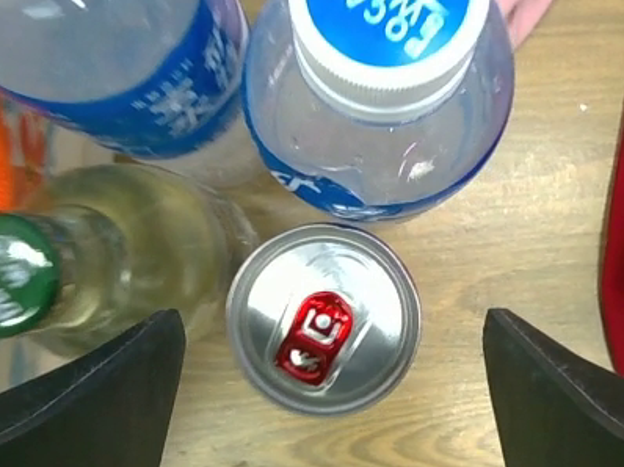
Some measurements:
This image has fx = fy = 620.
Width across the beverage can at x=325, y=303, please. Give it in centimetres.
roughly 5.1cm
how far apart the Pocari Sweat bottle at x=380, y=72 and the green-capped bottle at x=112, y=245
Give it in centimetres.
roughly 9.6cm
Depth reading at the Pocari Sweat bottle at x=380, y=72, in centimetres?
roughly 8.9cm
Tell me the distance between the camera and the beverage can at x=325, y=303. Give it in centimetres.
roughly 16.1cm
